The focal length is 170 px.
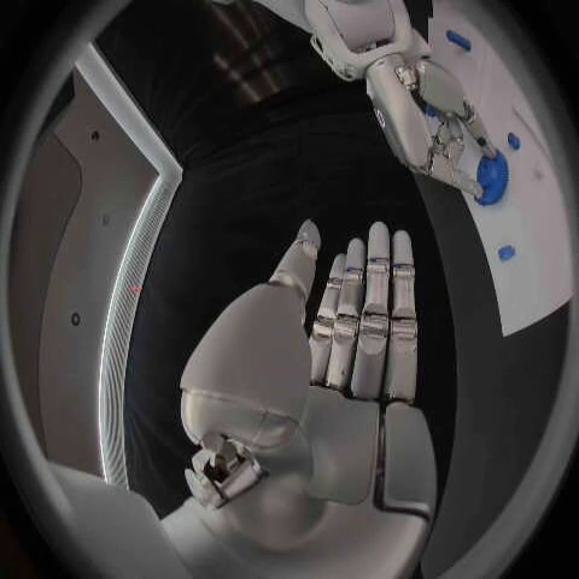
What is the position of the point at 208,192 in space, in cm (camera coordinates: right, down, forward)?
(-65.2, -60.4, 108.1)

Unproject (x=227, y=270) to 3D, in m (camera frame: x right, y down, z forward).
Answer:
(-0.332, -0.077, 0.795)

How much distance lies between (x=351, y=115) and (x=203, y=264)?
1408 millimetres

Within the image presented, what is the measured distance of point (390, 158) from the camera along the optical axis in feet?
2.442

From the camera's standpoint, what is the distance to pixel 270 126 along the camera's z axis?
1157mm

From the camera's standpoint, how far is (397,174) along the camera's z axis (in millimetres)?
701

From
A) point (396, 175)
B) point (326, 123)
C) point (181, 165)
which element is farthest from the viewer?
point (181, 165)

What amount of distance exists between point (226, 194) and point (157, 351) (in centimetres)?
93.6

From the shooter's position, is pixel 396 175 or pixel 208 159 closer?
pixel 396 175

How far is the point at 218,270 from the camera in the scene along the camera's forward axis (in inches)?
31.94

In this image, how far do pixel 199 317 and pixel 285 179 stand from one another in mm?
791

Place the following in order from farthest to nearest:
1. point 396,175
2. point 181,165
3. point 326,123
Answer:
point 181,165 > point 326,123 > point 396,175

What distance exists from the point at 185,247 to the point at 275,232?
0.663 meters

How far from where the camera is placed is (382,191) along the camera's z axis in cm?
69.6

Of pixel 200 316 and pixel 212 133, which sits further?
pixel 212 133

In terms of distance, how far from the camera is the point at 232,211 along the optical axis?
0.925 meters

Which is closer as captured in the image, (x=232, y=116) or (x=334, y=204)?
(x=334, y=204)

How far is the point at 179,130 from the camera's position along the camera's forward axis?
3.368 ft

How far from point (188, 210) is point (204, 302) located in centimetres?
73.2

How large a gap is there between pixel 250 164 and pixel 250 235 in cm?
55.6

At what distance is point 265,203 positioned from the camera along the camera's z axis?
86.9 cm

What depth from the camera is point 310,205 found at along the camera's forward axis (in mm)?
782

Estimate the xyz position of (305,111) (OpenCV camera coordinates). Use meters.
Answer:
(0.116, -1.206, 1.060)
